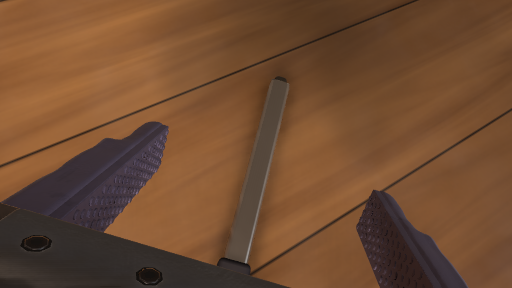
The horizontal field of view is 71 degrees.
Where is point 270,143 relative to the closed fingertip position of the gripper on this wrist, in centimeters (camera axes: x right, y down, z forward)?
(0.4, -1.8, 4.0)

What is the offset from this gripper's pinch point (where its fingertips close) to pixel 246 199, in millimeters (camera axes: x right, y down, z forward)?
(-10, 14, 22)

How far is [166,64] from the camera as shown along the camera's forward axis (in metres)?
0.25

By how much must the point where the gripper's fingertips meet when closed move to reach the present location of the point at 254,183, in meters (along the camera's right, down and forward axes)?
(-0.006, 0.006, 0.027)

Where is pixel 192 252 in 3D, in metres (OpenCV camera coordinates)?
(-0.035, 0.060, 0.200)

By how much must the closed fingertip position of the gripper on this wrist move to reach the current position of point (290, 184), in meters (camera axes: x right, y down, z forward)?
(0.017, 0.008, 0.041)

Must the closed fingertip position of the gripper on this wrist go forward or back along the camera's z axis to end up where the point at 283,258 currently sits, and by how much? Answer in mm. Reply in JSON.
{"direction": "forward", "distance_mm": 22}

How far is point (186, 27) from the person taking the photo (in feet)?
0.87

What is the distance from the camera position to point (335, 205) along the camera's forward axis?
225mm

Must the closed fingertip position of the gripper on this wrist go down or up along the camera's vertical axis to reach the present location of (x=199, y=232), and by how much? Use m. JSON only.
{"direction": "down", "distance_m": 0.032}

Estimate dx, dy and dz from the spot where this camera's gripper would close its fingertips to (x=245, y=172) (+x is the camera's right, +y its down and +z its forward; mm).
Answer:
(-11, 0, 34)

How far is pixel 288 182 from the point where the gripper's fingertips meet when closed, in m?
0.04

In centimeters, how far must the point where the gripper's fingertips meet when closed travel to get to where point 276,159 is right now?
4.8

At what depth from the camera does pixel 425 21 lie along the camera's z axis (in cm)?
30.9

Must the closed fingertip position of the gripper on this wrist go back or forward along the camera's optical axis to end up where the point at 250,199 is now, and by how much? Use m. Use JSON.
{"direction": "forward", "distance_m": 0.023}

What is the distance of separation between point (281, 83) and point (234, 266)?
122 mm

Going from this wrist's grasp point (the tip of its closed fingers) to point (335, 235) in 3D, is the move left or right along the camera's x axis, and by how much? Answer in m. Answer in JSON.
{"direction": "right", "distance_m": 0.043}

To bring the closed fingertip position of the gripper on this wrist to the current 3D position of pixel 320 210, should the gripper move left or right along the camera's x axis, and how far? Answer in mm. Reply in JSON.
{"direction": "right", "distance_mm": 35}
